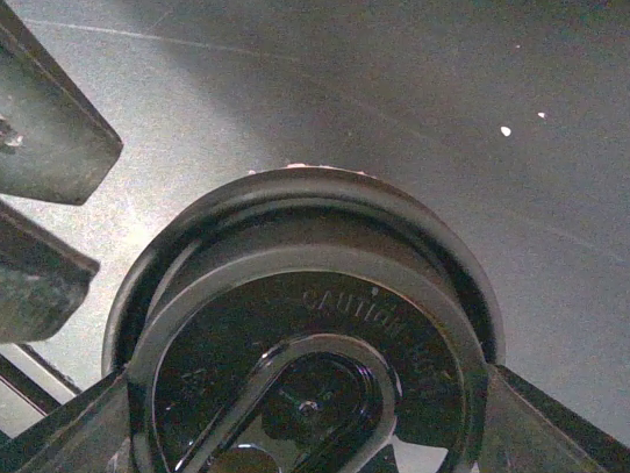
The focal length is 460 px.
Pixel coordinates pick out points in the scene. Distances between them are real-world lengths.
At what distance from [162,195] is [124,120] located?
36 mm

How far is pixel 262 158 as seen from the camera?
200mm

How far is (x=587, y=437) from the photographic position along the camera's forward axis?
65mm

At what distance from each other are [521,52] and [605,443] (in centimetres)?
18.2

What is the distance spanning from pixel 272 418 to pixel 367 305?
31mm

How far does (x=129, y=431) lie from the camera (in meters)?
0.090

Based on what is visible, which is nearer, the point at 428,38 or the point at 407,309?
the point at 407,309

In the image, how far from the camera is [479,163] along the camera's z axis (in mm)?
207

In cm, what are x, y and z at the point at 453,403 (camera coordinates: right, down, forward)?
(2.8, 3.4, 9.3)

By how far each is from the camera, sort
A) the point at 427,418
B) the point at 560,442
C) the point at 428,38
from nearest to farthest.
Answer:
the point at 560,442 < the point at 427,418 < the point at 428,38

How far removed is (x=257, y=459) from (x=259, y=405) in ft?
0.042

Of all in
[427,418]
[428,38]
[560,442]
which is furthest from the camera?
[428,38]

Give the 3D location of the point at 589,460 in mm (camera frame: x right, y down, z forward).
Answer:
(36, 30, 61)

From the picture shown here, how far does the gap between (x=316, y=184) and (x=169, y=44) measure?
135 millimetres

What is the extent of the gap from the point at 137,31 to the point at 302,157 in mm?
88

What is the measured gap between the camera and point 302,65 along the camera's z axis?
195mm

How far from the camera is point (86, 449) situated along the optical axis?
7.3cm

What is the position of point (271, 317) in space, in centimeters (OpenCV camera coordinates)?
(-0.8, 1.6, 8.7)

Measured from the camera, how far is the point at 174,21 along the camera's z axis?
0.188 meters

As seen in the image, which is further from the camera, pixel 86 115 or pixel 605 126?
pixel 605 126

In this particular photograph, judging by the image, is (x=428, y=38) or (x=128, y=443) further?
(x=428, y=38)

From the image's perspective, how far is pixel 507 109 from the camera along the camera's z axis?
0.669 ft

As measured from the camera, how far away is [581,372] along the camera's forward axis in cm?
22.8
